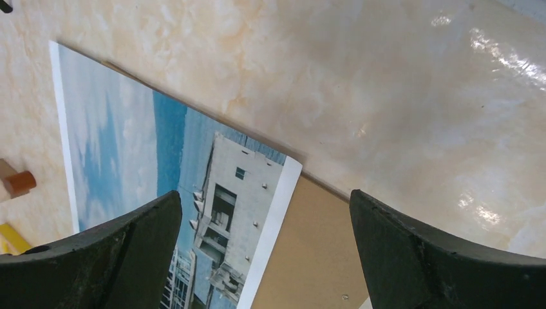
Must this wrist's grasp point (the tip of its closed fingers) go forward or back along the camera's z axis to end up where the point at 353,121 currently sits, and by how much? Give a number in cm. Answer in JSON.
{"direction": "forward", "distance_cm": 2.5}

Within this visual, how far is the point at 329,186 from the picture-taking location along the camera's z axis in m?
0.195

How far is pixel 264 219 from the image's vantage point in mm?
231

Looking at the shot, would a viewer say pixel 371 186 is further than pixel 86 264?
Yes

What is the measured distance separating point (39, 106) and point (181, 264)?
276 mm

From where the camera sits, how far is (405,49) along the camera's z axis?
14.9 centimetres

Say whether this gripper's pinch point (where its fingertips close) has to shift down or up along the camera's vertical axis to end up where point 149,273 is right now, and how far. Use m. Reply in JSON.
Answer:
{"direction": "down", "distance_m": 0.024}

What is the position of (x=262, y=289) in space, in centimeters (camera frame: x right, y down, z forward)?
(-1.0, 12.5, 26.0)

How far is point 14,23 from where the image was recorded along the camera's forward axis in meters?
0.320

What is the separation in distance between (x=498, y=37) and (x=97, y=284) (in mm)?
187

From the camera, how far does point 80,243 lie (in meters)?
0.079

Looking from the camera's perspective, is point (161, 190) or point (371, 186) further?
point (161, 190)

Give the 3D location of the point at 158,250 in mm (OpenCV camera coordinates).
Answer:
(-48, 39, 115)

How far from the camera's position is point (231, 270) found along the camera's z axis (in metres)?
0.272

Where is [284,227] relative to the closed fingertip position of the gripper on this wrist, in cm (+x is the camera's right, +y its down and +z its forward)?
(1.3, 3.7, 7.5)

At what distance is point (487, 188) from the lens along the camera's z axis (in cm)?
15.1

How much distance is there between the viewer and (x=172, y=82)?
0.235 metres

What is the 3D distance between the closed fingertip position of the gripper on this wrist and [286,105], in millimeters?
72

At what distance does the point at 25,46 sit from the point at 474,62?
1.456 feet

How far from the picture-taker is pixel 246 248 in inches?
9.90

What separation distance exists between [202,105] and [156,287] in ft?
0.491

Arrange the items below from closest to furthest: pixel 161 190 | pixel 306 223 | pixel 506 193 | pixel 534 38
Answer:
pixel 534 38 < pixel 506 193 < pixel 306 223 < pixel 161 190

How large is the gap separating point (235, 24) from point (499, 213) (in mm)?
198

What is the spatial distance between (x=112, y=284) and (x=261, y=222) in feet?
0.514

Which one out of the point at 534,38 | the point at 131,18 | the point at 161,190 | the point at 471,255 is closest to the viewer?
the point at 471,255

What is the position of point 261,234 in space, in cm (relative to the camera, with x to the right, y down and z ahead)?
(-1.0, 6.7, 23.7)
